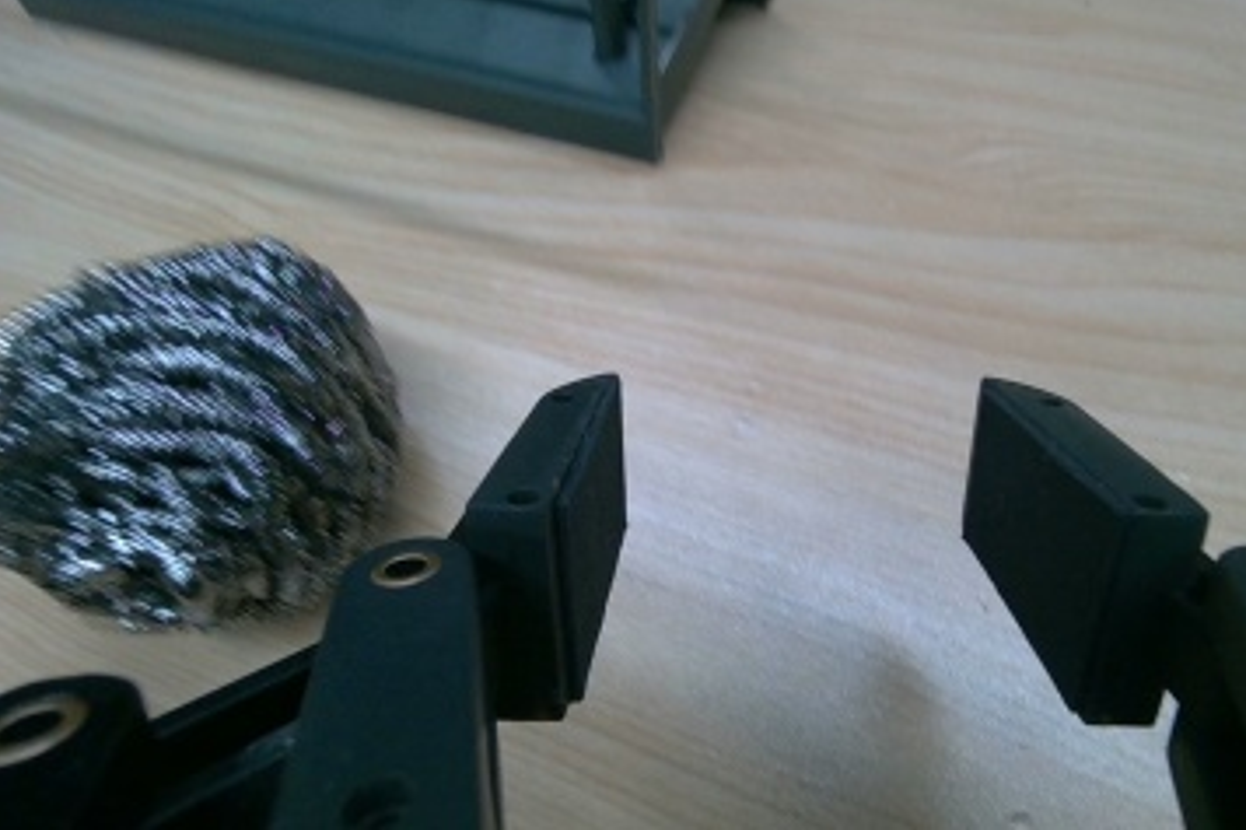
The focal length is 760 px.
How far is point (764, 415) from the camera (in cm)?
15.0
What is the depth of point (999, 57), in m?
0.23
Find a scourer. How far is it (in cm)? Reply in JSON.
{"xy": [197, 415], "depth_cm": 9.5}
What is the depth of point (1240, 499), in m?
0.14
